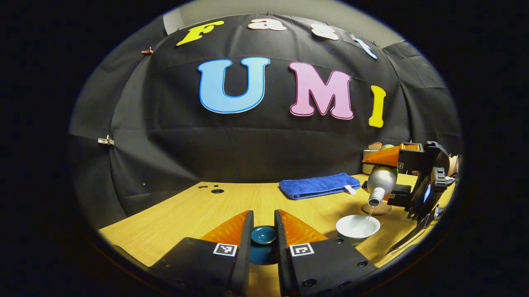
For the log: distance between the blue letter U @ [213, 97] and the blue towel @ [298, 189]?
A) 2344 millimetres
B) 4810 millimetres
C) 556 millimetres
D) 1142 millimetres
C) 556 millimetres

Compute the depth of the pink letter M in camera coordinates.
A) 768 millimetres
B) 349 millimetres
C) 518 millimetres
C) 518 millimetres

